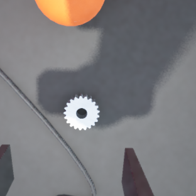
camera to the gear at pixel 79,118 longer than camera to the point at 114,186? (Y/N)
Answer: N
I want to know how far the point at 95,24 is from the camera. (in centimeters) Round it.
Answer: 22
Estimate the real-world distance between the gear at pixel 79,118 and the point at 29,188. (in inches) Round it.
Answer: 5
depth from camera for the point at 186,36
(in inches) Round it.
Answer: 9
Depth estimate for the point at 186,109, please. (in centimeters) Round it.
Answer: 25
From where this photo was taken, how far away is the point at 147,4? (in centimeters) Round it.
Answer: 21
